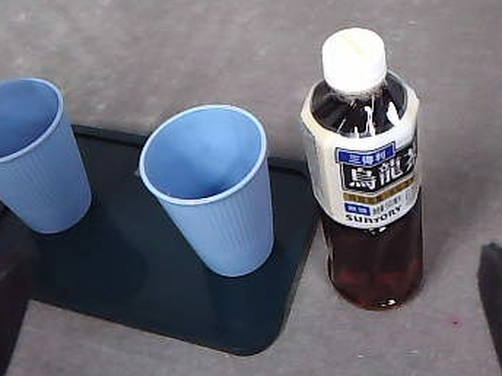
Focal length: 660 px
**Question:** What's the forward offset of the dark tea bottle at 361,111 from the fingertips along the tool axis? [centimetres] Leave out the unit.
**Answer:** 19.7

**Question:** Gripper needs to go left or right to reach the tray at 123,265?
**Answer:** left

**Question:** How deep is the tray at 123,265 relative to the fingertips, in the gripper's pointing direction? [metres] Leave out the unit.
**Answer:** 0.315

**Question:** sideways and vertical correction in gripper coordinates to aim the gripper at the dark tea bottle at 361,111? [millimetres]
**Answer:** right by 52 / down by 46

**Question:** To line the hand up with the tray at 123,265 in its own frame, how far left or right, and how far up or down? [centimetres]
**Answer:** left by 9.8 / down by 21.7

